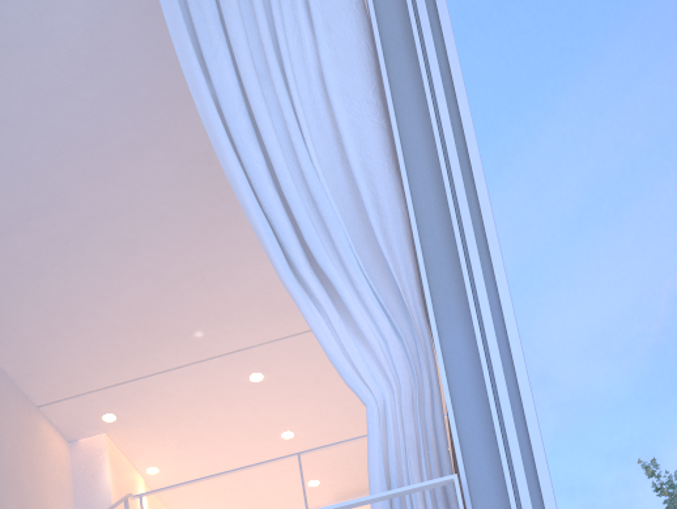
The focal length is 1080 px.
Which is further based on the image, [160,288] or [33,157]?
[160,288]

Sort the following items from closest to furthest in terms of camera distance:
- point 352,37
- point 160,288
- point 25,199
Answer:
1. point 352,37
2. point 25,199
3. point 160,288

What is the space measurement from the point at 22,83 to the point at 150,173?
1.55 ft

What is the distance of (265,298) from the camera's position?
14.8 feet

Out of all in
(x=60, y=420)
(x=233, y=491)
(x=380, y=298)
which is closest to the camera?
(x=380, y=298)

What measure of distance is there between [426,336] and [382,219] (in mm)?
305

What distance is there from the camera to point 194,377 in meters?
4.78

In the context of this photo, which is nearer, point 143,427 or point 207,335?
point 207,335

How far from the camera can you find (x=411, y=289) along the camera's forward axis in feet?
8.04

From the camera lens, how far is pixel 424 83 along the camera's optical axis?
8.53 feet

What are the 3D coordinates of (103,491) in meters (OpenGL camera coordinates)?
(-1.03, -0.93, -4.79)

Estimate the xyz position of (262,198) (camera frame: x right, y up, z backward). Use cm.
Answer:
(-17, 11, -268)

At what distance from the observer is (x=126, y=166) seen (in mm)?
3959

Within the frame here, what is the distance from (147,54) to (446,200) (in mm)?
1467

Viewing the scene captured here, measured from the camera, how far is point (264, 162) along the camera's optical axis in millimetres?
2743

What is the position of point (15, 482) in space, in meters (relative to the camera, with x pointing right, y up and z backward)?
(-1.26, -0.80, -4.28)

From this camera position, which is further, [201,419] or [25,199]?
[201,419]

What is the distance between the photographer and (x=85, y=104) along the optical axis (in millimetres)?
3774

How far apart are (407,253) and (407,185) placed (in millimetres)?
128

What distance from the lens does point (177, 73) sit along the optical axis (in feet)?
12.3

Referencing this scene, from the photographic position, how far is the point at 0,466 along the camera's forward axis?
166 inches

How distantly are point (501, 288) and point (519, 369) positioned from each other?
181mm

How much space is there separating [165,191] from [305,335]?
2.96 feet
